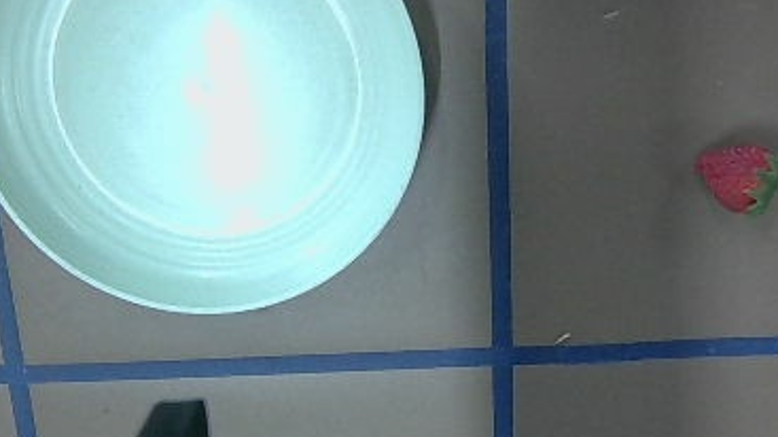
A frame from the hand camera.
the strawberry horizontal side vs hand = right
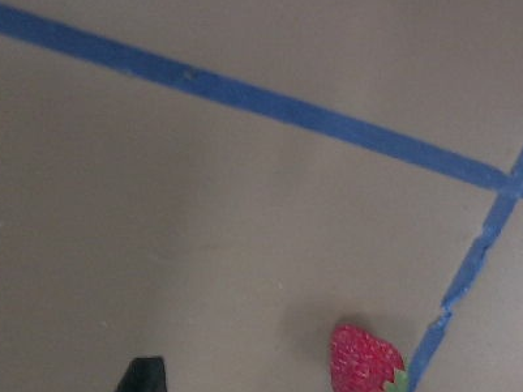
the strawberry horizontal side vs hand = right
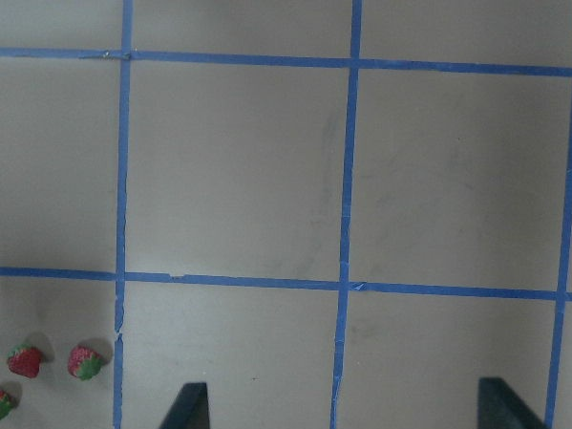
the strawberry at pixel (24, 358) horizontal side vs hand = left
